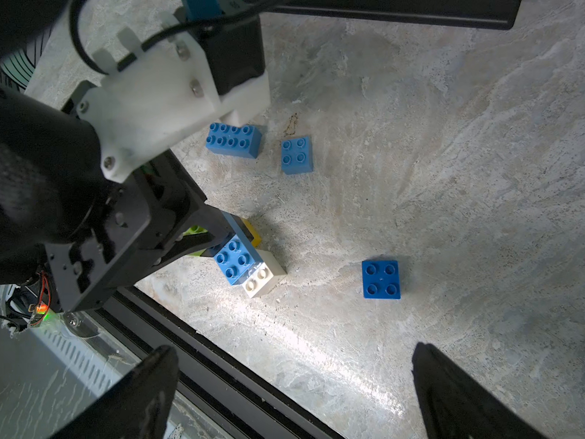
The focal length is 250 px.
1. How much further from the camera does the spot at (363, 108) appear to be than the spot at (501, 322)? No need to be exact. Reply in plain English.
Roughly 0.06m.
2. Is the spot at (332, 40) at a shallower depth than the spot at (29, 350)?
yes
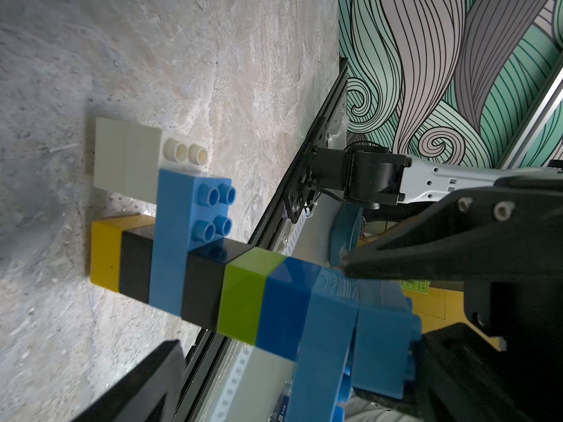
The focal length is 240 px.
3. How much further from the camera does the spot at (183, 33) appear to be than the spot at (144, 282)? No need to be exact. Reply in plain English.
Roughly 0.04m.
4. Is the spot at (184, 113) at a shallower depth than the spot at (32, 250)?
no
